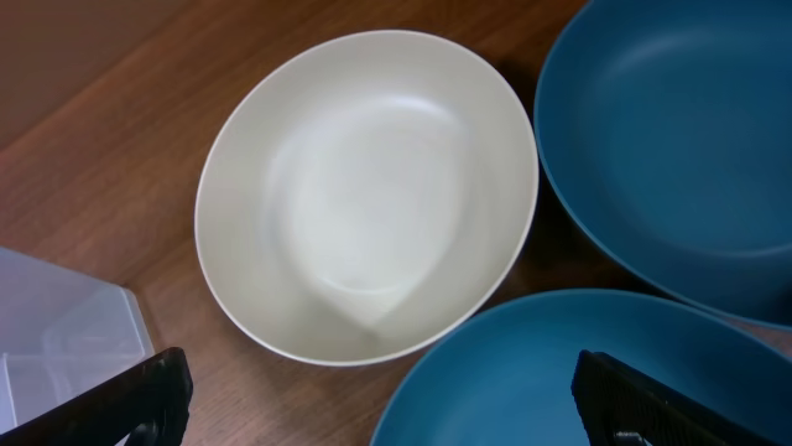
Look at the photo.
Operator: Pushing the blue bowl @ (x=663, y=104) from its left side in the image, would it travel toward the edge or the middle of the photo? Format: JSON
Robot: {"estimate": "the edge"}
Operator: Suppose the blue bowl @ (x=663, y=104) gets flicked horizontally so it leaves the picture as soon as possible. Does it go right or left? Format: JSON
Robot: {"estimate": "right"}
